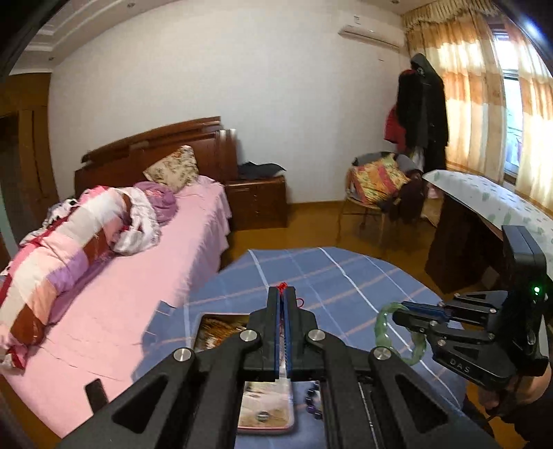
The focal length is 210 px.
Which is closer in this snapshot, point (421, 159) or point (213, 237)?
point (213, 237)

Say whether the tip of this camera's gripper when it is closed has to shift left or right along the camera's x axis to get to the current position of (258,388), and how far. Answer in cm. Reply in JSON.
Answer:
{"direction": "left", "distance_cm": 3.0}

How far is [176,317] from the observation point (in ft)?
1.25

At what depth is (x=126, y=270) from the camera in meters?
0.74

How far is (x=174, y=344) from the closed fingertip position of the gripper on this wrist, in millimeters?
313

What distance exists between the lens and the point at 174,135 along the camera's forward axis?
166.3cm

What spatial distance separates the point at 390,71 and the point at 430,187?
172.6 cm

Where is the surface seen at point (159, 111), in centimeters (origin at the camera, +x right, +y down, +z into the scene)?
(-120.2, -128.1, 161.2)

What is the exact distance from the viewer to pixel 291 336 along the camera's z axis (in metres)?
0.08

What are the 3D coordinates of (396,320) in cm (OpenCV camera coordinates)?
(12.0, 8.4, 18.2)

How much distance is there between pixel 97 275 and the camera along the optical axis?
0.69 m

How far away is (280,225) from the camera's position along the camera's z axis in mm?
1985

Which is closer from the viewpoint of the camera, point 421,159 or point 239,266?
point 239,266

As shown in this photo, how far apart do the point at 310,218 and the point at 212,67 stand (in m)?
1.87

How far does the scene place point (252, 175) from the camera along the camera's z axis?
186.4cm

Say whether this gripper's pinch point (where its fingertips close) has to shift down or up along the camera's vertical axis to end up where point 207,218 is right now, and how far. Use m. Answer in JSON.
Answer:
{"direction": "up", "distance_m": 0.155}

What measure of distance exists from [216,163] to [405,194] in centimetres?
155.5

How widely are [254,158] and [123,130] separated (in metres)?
1.52

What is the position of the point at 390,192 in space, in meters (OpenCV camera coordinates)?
(0.809, -0.331, 1.368)

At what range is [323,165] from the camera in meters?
2.16

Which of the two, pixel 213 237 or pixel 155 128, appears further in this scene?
pixel 155 128

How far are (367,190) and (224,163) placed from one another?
4.053 ft

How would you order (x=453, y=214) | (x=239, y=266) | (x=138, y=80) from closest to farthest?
(x=239, y=266) → (x=453, y=214) → (x=138, y=80)

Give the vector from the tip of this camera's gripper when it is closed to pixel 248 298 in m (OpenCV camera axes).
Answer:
(-0.063, 0.091, 0.303)

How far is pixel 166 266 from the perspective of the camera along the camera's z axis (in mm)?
786

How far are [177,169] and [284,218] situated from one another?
1.05 meters

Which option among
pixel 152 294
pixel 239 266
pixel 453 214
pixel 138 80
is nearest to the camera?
pixel 239 266
